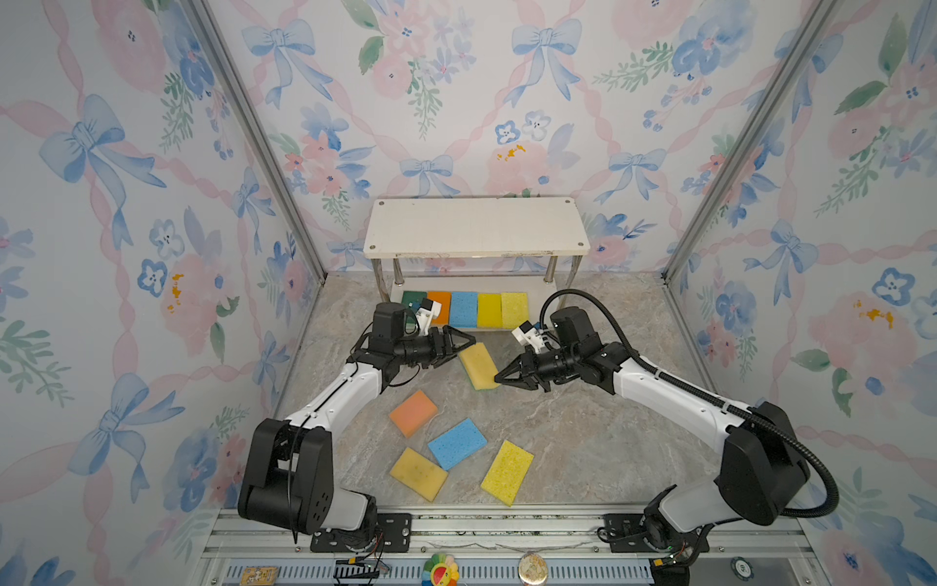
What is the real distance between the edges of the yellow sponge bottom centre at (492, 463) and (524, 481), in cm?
7.9
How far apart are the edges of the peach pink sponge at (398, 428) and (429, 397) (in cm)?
10.3
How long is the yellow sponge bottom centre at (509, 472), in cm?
11.4
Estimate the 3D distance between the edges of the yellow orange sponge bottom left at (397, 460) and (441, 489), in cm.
11.8
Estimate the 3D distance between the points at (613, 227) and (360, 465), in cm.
97.2
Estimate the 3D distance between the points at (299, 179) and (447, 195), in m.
0.40
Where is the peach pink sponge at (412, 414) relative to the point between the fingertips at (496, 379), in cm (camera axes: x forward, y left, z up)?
13.9, 20.0, -11.3
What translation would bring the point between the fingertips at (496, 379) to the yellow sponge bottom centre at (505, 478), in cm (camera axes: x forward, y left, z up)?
4.4, -2.3, -23.0
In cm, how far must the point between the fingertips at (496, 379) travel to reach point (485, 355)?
6.3
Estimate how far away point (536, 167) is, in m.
0.98
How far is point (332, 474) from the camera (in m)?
0.47
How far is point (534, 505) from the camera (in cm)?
80.1
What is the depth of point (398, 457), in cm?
84.4
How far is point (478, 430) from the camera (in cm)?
88.4
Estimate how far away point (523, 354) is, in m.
0.74
